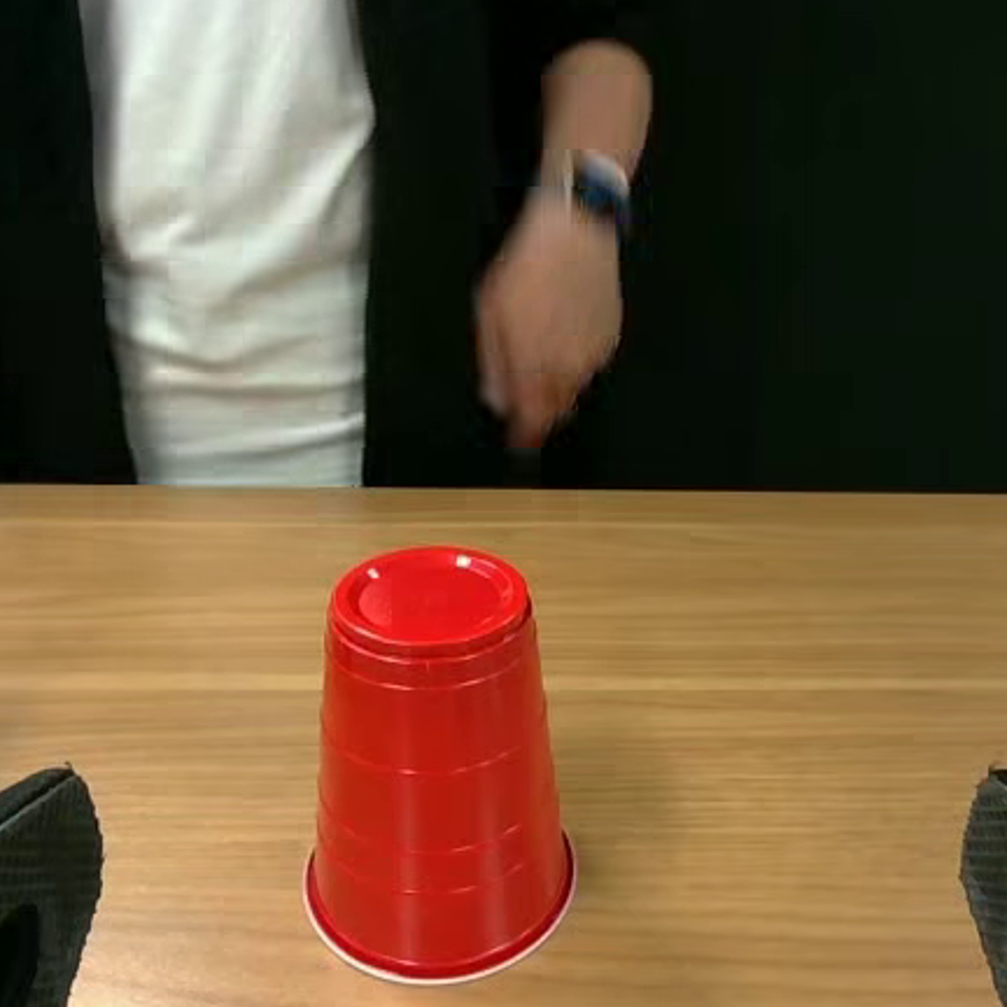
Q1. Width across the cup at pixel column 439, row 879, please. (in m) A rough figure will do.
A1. ~0.08 m

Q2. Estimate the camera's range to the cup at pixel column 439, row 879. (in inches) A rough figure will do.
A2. ~11 in

